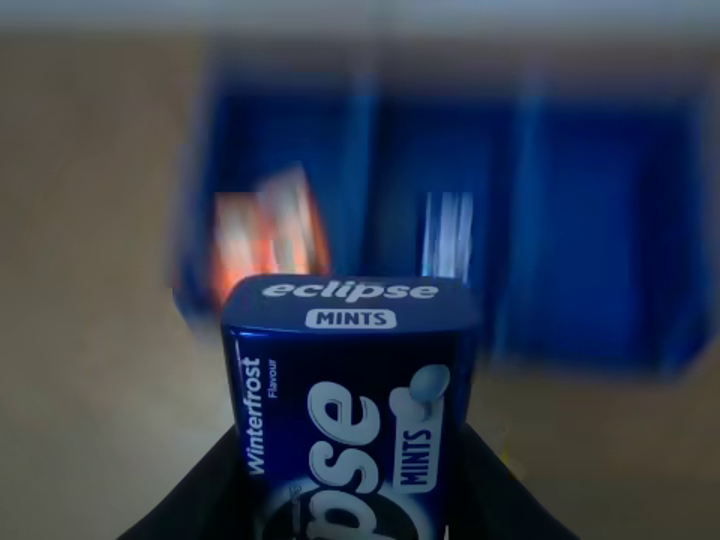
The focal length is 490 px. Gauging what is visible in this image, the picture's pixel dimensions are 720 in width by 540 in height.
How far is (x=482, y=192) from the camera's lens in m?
0.373

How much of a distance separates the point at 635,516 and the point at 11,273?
48.4 cm

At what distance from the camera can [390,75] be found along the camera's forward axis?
422mm

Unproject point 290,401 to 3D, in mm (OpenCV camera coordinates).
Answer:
(-9, 17, 65)

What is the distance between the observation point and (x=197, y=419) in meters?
0.345

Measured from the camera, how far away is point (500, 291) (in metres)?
0.309

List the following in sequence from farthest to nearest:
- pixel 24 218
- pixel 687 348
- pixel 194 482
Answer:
1. pixel 24 218
2. pixel 687 348
3. pixel 194 482

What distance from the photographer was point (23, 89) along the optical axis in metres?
0.439

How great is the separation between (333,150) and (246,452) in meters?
0.331

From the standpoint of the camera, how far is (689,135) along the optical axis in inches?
11.66

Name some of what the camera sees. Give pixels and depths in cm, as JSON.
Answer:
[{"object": "dark blue mint tin", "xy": [341, 405], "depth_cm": 6.5}]

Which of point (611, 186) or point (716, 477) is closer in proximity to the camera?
point (716, 477)

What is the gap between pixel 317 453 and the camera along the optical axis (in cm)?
6.7

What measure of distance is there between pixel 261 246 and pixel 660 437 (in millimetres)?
299

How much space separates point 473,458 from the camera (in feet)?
0.231

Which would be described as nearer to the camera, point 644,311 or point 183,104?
point 644,311

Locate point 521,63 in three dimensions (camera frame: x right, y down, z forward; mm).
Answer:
(138, -176, 419)

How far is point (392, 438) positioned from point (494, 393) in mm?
292
